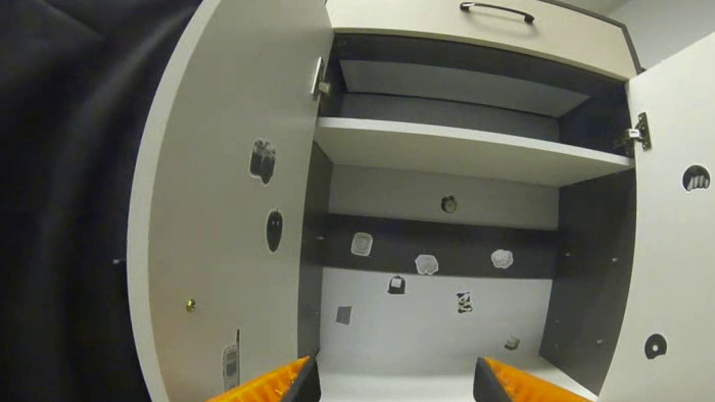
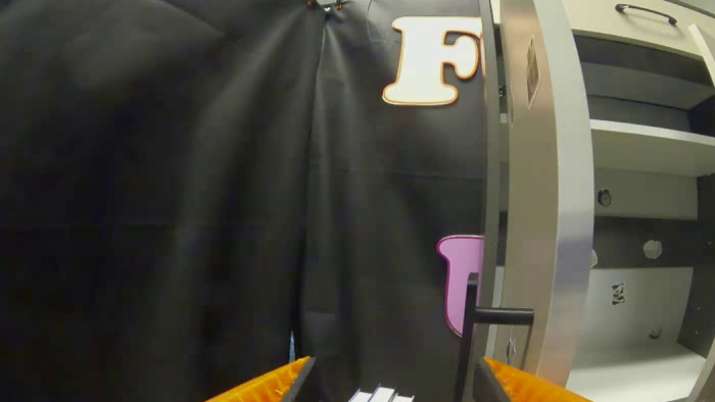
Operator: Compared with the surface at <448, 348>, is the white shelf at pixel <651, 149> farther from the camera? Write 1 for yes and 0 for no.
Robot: 0
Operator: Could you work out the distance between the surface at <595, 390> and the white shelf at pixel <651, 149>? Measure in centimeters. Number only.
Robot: 44.9
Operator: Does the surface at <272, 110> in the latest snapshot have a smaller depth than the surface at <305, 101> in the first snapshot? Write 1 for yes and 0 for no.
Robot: 0
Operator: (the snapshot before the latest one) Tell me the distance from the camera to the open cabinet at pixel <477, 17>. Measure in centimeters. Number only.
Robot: 36.4
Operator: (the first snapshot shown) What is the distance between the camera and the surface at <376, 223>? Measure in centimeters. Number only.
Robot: 63.3
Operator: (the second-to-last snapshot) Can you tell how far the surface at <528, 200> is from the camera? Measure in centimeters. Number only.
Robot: 59.9
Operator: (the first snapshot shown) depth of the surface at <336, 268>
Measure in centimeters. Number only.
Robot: 63.1
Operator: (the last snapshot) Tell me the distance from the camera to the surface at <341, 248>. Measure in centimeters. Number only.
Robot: 68.7
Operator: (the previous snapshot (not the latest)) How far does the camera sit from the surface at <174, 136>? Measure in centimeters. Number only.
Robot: 13.3
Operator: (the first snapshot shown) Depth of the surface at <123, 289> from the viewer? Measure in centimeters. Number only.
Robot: 49.8
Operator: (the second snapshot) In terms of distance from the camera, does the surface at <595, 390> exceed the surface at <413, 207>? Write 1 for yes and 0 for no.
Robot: 0
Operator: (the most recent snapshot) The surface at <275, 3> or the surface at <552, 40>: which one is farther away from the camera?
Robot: surface at <275, 3>
